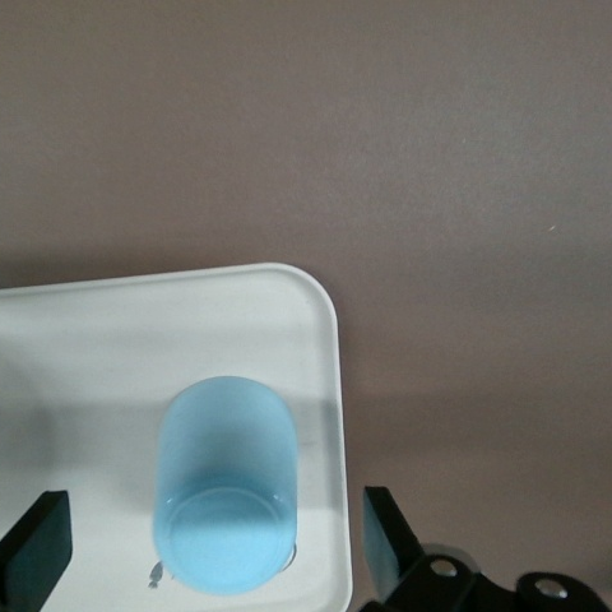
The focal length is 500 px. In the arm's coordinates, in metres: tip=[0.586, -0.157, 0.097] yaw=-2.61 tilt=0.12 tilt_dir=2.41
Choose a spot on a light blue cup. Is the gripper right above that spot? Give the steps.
Light blue cup: at (225, 523)
Going straight down, the gripper lands at: (221, 448)
Error right in the image ≈ 0.002 m
Error up in the image ≈ -0.019 m
Image right, in the arm's axes = (cos(yaw), sin(yaw)) = (cos(-2.61), sin(-2.61)) = (-0.862, -0.507)
Image up, in the arm's axes = (-sin(yaw), cos(yaw)) = (0.507, -0.862)
Move = error right * image right + error up * image up = 0.002 * (-0.862, -0.507) + (-0.019) * (0.507, -0.862) = (-0.011, 0.015) m
New position = tip + move = (0.586, -0.157) + (-0.011, 0.015) = (0.575, -0.142) m
Distance to move = sqrt((-0.011)^2 + 0.015^2) = 0.019 m
Lined up (within 0.02 m)? 0.019 < 0.02, so yes
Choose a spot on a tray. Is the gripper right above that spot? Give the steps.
Tray: at (72, 370)
Going straight down, the gripper lands at: (221, 448)
Error right in the image ≈ -0.079 m
Error up in the image ≈ 0.014 m
Image right, in the arm's axes = (cos(yaw), sin(yaw)) = (cos(-2.61), sin(-2.61)) = (-0.862, -0.507)
Image up, in the arm's axes = (-sin(yaw), cos(yaw)) = (0.507, -0.862)
Move = error right * image right + error up * image up = -0.079 * (-0.862, -0.507) + 0.014 * (0.507, -0.862) = (0.075, 0.028) m
New position = tip + move = (0.586, -0.157) + (0.075, 0.028) = (0.661, -0.129) m
Distance to move = sqrt(0.075^2 + 0.028^2) = 0.080 m
Lined up (within 0.02 m)? 0.080 >= 0.02, so no
